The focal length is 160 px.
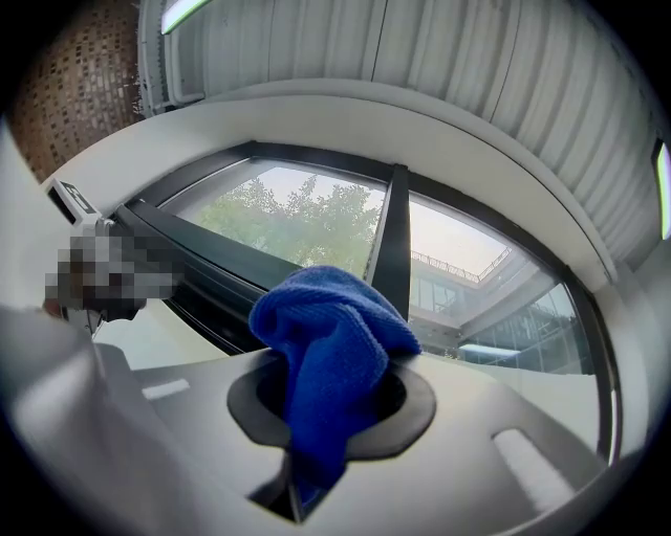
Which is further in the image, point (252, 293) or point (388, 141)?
point (388, 141)

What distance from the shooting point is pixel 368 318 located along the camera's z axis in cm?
6.8

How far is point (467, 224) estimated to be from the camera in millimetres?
690

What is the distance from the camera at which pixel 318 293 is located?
2.66 inches

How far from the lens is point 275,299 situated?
69mm

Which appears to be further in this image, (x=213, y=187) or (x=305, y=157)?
(x=305, y=157)

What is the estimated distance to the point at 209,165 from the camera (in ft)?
2.022

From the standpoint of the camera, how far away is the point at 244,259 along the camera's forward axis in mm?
230

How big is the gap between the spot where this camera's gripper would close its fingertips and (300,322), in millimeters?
47

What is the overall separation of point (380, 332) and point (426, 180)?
907 mm

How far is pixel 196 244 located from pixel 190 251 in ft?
0.107

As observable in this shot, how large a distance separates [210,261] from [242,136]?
105.1cm

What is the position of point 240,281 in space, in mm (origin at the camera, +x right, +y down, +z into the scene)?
(-120, 21, 180)

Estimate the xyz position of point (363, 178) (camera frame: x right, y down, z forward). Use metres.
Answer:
(0.144, -0.457, 0.772)

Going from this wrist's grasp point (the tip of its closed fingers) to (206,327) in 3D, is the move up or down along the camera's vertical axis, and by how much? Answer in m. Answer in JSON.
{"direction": "down", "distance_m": 0.029}

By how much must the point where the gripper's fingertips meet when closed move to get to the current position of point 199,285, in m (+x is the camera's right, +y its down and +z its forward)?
(-0.177, -0.025, 0.068)

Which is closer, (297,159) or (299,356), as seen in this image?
(299,356)

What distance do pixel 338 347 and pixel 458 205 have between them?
976 mm

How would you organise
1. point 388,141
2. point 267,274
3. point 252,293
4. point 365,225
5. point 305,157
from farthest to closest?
point 305,157 → point 388,141 → point 365,225 → point 267,274 → point 252,293

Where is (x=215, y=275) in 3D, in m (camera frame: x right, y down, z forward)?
(-0.159, 0.015, 0.179)

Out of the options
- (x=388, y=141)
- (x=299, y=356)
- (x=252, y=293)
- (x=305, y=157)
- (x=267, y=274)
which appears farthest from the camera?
(x=305, y=157)

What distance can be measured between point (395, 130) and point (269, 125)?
71.4 centimetres

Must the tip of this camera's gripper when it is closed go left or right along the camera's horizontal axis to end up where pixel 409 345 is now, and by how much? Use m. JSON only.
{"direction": "right", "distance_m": 0.045}

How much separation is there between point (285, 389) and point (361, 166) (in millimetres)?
906

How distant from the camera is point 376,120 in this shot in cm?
58.8

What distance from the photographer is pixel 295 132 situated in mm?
728

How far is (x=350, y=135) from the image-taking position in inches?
26.57
